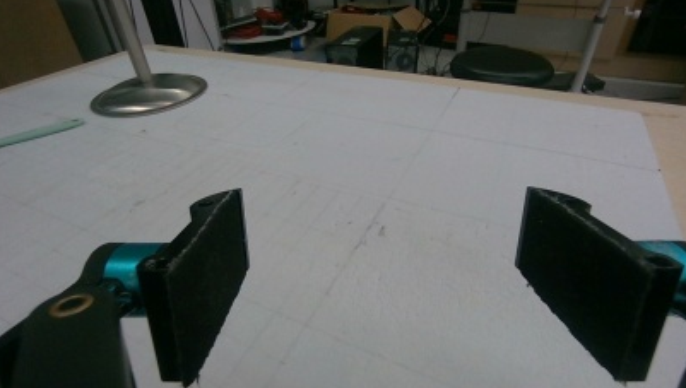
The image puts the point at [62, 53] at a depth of 6 ft.
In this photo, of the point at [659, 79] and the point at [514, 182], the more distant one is the point at [659, 79].
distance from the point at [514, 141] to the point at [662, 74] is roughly 8 ft
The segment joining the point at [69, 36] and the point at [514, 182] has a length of 7 ft.
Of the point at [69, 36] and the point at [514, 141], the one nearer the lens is the point at [514, 141].
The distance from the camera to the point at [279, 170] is 1 ft.
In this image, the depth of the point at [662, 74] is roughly 7 ft.
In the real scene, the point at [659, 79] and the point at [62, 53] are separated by 10 ft, point to point.
